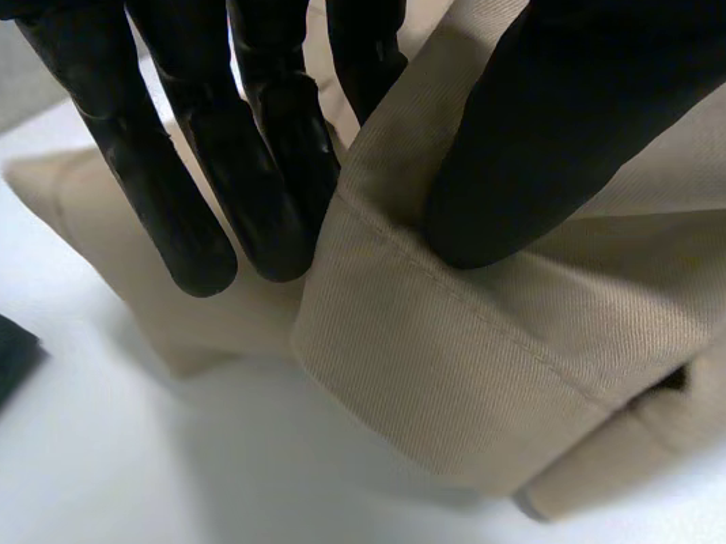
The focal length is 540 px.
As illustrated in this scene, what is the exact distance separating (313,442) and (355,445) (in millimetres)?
14

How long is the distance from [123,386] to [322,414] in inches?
3.47

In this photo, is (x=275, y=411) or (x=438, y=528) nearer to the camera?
(x=438, y=528)

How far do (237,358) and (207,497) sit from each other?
0.176ft

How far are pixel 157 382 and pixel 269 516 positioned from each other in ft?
0.258

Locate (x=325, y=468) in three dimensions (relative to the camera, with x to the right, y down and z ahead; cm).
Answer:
(-1.1, 5.7, 15.4)

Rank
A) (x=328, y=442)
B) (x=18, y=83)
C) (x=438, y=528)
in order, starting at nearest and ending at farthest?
1. (x=438, y=528)
2. (x=328, y=442)
3. (x=18, y=83)

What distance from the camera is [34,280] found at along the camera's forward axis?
28.7 centimetres

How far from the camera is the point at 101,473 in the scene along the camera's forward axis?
17.5cm

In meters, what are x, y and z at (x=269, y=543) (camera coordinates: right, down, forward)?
(-0.025, 0.074, 0.142)

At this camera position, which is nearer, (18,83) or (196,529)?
(196,529)

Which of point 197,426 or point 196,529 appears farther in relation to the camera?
point 197,426

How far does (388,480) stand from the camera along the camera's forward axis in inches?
5.73

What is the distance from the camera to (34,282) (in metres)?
0.286

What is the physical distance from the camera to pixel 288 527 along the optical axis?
0.144 meters

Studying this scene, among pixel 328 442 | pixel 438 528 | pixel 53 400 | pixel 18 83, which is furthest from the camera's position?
pixel 18 83

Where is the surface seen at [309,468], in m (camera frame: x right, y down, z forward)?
(-0.016, 0.058, 0.155)

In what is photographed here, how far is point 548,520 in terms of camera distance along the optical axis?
0.129m

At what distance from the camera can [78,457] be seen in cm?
18.3

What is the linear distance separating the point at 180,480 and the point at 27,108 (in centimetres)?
57.2

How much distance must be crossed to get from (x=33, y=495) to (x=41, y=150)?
39.3 cm

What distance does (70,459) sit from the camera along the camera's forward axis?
18.4 centimetres

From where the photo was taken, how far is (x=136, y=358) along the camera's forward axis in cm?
21.4
